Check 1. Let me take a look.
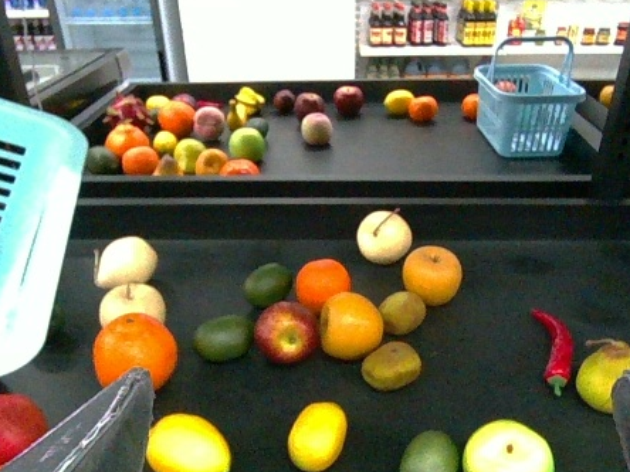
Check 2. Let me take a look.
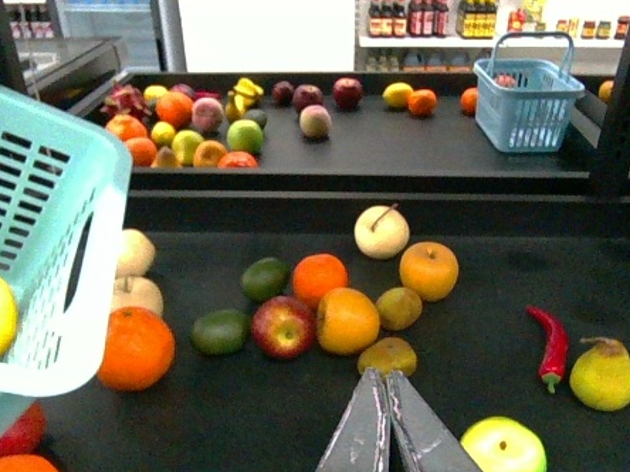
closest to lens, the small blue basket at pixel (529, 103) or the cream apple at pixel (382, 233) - The cream apple
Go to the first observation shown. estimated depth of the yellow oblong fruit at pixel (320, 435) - 56.7 cm
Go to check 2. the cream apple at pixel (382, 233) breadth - 9.0 cm
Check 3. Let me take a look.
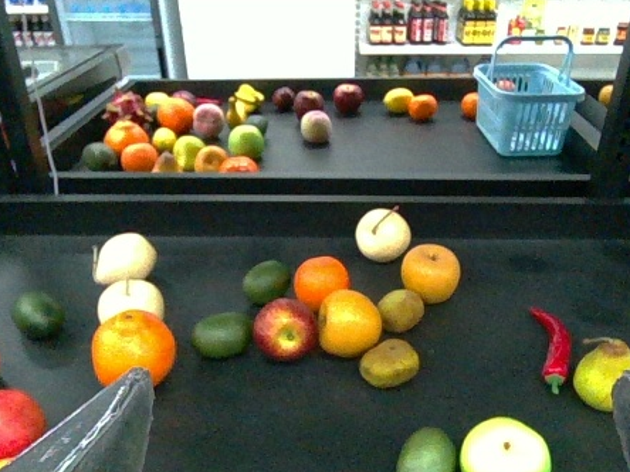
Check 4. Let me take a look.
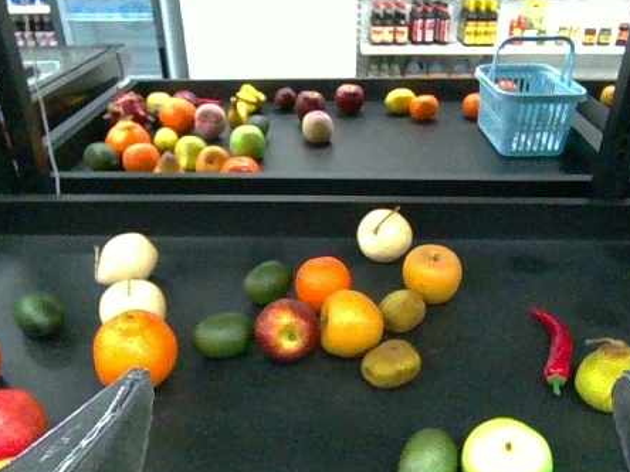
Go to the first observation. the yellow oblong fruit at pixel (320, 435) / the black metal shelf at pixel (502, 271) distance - 46.3 cm
